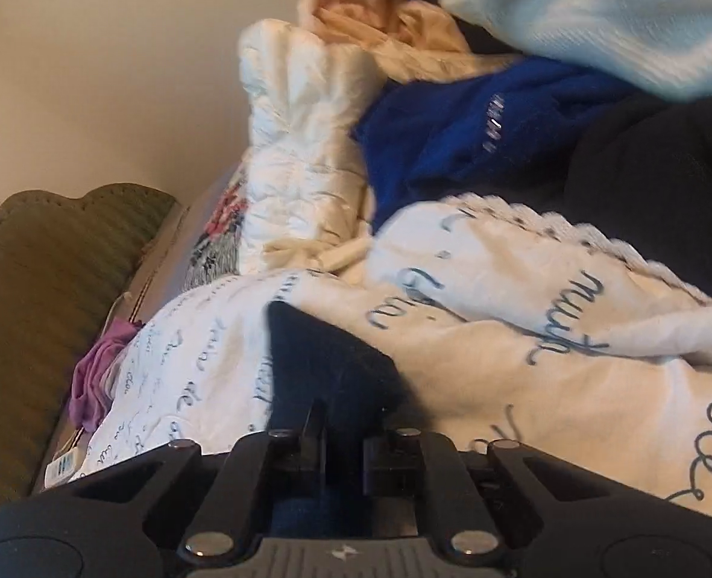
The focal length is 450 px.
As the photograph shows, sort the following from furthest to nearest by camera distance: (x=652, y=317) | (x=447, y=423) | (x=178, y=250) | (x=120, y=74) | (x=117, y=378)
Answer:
(x=120, y=74) > (x=178, y=250) > (x=117, y=378) > (x=447, y=423) > (x=652, y=317)

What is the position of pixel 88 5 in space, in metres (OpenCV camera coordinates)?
(-1.029, -1.126, 1.265)

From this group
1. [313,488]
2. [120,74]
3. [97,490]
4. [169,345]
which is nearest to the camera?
[97,490]

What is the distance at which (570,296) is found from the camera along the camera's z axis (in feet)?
0.46

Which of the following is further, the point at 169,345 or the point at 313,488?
the point at 169,345

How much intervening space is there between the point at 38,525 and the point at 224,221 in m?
0.79

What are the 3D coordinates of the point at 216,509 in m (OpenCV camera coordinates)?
(-0.022, 0.035, 0.063)

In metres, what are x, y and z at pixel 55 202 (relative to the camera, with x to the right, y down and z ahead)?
(-1.101, -0.330, 1.365)

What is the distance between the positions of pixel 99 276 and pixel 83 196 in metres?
0.36

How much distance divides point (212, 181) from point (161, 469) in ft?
6.15

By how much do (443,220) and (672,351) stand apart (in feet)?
0.38

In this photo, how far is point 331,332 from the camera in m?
0.16

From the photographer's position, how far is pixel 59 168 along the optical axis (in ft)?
4.83

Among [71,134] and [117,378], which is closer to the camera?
[117,378]

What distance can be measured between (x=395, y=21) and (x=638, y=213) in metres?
0.39

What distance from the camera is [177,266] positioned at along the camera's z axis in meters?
1.04

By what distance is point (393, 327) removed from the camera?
0.17 m

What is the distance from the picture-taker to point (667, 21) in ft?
0.42

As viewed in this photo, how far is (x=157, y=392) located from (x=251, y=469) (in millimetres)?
308

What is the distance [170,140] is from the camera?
1.68 m

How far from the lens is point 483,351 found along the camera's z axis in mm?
145

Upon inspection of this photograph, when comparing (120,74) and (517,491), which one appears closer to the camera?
(517,491)

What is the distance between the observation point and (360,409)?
12.7cm
